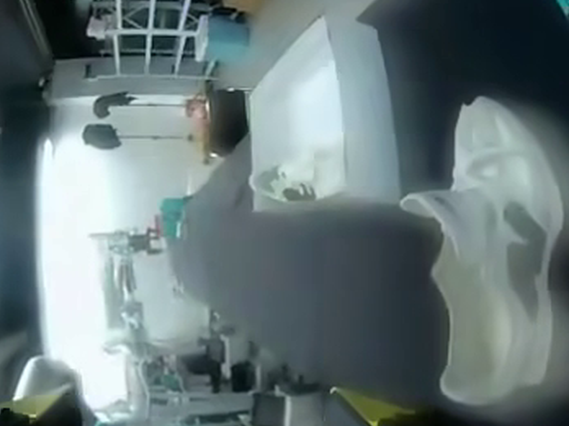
### What's the z-distance of the white shoe near (x=506, y=266) from the camera, in meters?
It's 0.24 m away.

### How much distance separates the camera from the spot at (x=89, y=196), in meters?
It's roughly 4.06 m from the lens.

### Depth order question: does the spot at (x=157, y=284) come after the spot at (x=254, y=363) going away from the camera? Answer yes or no.
Yes.

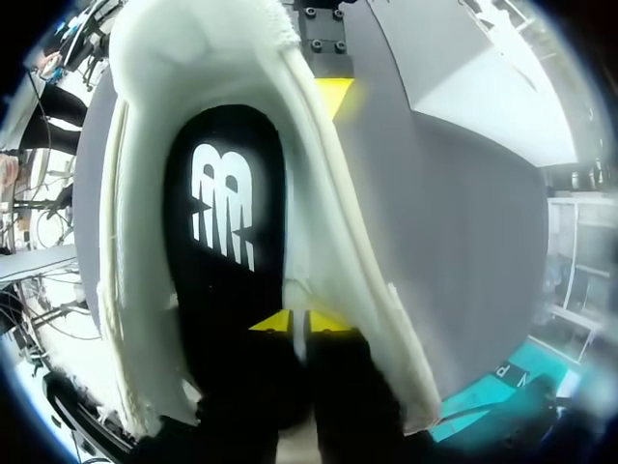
### What's the z-distance of the spot at (x=410, y=186) from the camera, in meters?
It's 0.13 m away.

### How much distance separates the camera from the spot at (x=435, y=107), in meters?
It's roughly 0.11 m from the lens.

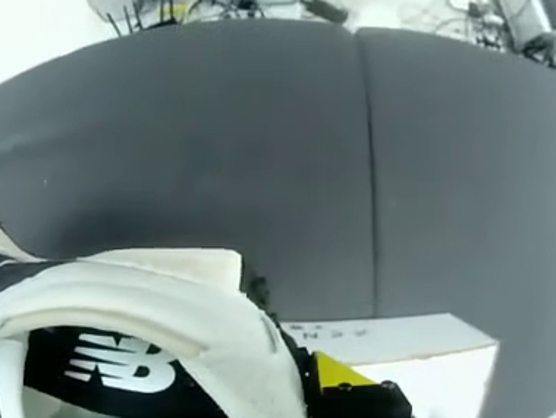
### What's the z-distance of the sneaker near (x=91, y=319) from the camera, in meters?
It's 0.08 m away.

### How much distance separates the camera from the shoebox near (x=427, y=368), in meters?
It's roughly 0.24 m from the lens.

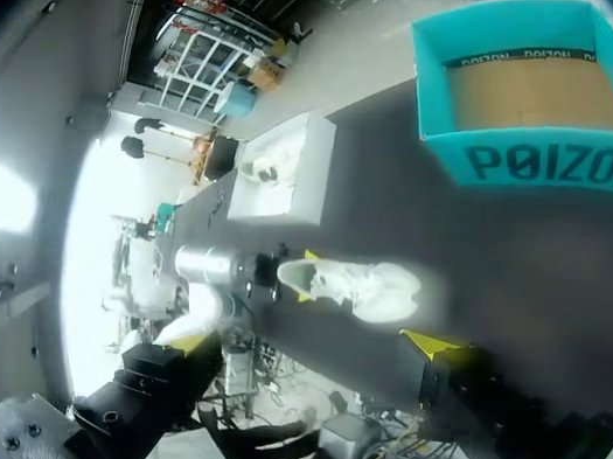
### What's the z-distance of the spot at (x=343, y=391) from the camera, in meters?
It's 1.27 m away.

### How much distance separates the camera from the sneaker near (x=355, y=289), in meters?
It's roughly 0.39 m from the lens.

